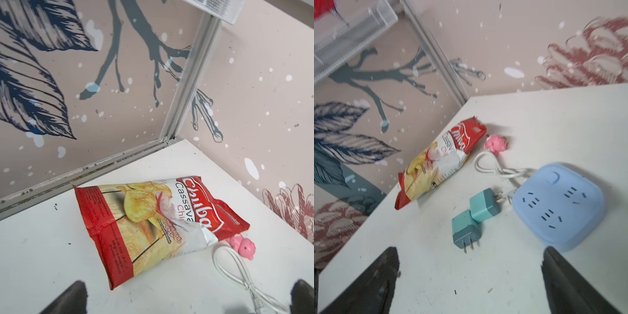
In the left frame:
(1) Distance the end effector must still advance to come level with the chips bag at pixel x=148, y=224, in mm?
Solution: 193 mm more.
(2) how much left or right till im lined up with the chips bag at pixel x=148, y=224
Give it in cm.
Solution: Probably 5.6 cm to the left.
